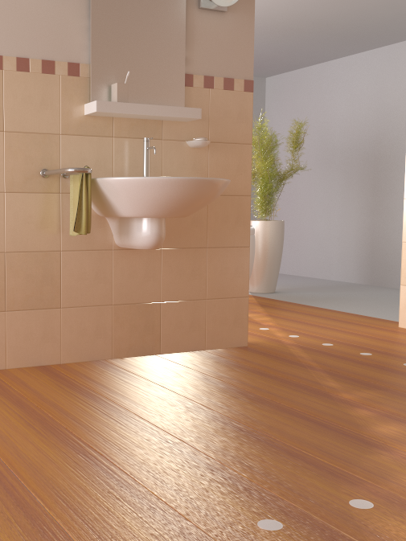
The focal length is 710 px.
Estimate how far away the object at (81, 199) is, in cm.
315.2
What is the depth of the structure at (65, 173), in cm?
311.9
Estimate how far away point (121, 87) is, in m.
3.260
